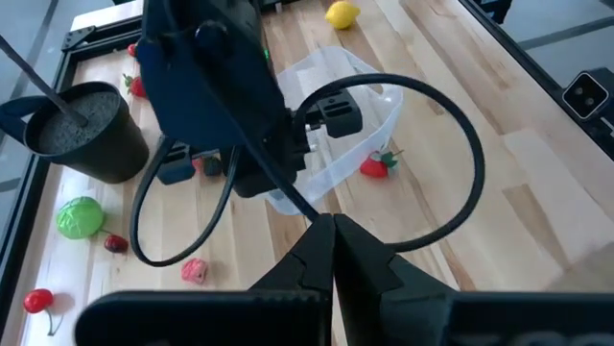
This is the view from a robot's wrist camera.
If a sheet slid horizontally across the camera's lens and covered the small red fruit near (116, 244) before the strawberry near (378, 163), which side did it come in from, right or left?

Left.

In the picture, is moving to the small red fruit near (116, 244) from the centre a move away from or towards the left edge?

Towards.

